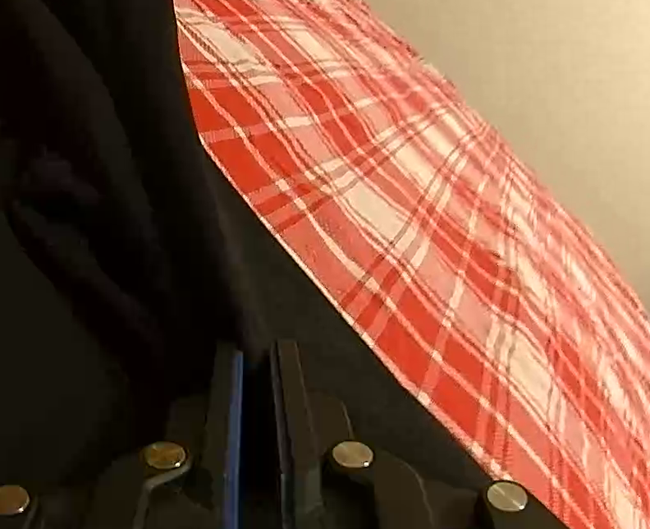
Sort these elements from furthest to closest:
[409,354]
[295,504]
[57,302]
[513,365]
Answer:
[513,365], [409,354], [57,302], [295,504]

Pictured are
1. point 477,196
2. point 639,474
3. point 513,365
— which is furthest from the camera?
point 477,196

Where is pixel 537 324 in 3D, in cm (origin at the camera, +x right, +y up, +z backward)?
(18.4, -5.3, -40.5)

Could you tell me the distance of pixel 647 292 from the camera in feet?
6.768

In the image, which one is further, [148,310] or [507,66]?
[507,66]

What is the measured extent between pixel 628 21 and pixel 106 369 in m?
2.272

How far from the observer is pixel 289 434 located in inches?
3.29

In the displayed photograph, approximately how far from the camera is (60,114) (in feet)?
0.424

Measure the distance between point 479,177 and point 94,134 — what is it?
0.569 m

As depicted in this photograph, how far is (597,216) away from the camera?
6.585 ft

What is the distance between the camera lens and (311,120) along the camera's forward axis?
0.360 meters

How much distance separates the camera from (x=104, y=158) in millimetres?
129

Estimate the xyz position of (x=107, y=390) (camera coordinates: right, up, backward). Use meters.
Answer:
(-0.051, -0.032, -0.111)

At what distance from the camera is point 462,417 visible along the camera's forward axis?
0.763 feet

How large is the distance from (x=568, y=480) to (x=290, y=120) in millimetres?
303

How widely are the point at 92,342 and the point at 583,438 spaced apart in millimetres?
355

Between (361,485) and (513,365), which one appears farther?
(513,365)

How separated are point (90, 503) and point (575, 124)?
2.211 m

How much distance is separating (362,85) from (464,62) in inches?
62.40

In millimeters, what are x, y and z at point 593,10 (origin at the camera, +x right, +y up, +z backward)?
(1149, 989, -1666)

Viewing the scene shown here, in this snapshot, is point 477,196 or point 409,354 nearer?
point 409,354

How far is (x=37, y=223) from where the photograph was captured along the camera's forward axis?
119 millimetres

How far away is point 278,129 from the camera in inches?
12.17
